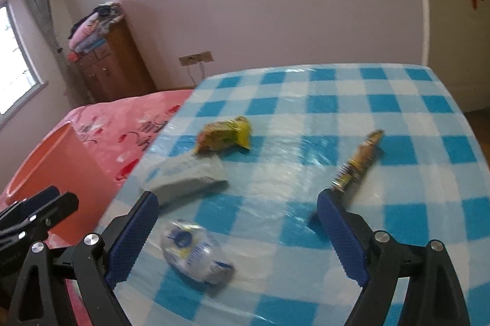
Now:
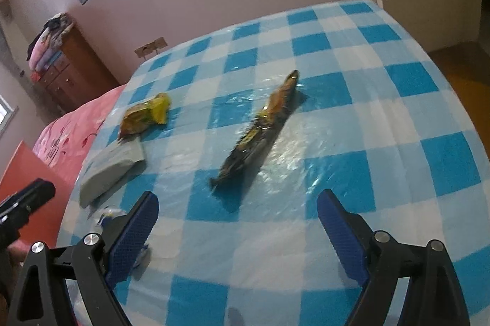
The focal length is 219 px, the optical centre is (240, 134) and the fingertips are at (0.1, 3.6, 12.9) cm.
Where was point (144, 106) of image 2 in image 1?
[228, 127]
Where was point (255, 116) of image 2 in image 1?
[347, 162]
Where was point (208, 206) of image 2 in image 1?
[302, 235]
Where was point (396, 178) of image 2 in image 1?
[444, 226]
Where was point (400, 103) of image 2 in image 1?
[450, 169]
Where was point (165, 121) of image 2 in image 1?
[248, 146]
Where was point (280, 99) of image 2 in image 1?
[367, 152]
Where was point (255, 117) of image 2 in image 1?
[347, 163]
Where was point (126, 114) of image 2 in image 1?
[206, 129]
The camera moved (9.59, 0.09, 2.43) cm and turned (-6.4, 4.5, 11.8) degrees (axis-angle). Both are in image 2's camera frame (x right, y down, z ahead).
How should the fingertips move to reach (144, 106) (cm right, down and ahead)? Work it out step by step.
In image 1: (228, 127)
Lens distortion: too large to triangulate
Depth: about 30.9 cm
Right of the camera: about -14.6 cm
Down from the camera: about -4.3 cm
Offset = (right, down, depth) - fingertips = (-14.6, -4.3, 30.9) - (0.1, 3.6, 12.9) = (-14.7, -7.9, 18.0) cm
Between the fingers? no
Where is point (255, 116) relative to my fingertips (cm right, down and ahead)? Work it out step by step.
In image 1: (347, 162)
Lens distortion: too large to triangulate
Depth: about 23.0 cm
Right of the camera = (x - centre x) * depth / focal length = (255 - 240) * 23.0 / 219 = 1.6 cm
Down from the camera = (y - centre y) * depth / focal length = (116 - 134) * 23.0 / 219 = -1.9 cm
Offset = (right, down, depth) - fingertips = (1.6, -1.9, 23.0) - (0.1, 3.6, 12.9) = (1.5, -5.5, 10.1) cm
Between the fingers? no
